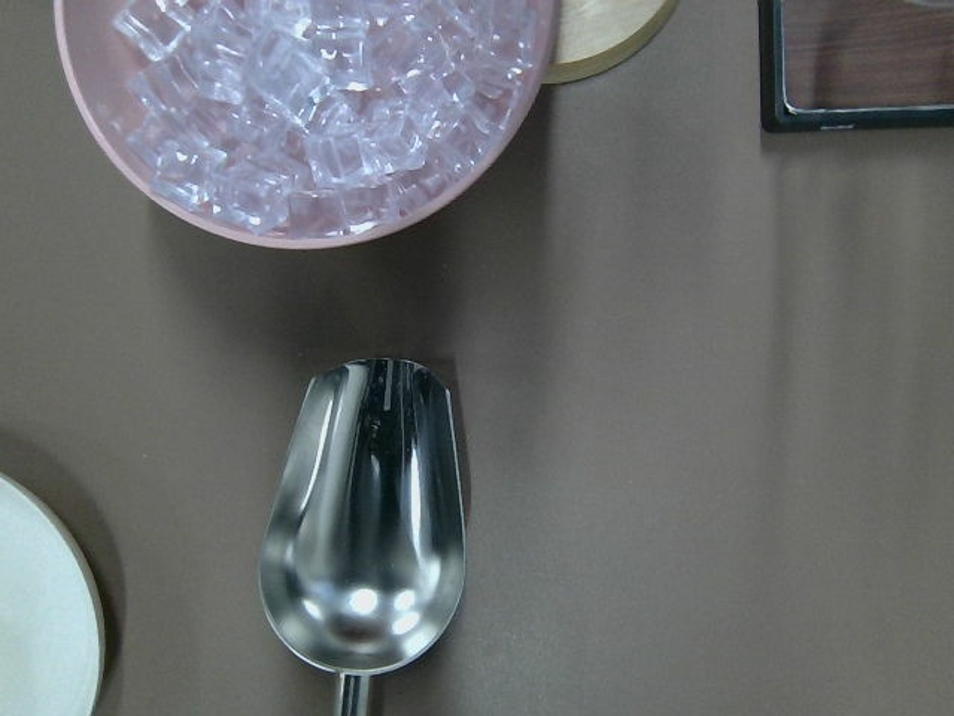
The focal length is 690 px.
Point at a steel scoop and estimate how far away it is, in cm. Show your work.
Location: (362, 551)
Edge pixels: (266, 537), (462, 537)
Apparent size = 462 - 266 = 196 px
Physical size: about 9.4 cm
Distance from the camera = focal length * physical size / apparent size = 690 * 9.4 / 196 = 33.1 cm
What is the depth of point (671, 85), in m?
0.350
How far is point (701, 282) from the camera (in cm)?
35.1
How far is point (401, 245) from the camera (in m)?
0.358
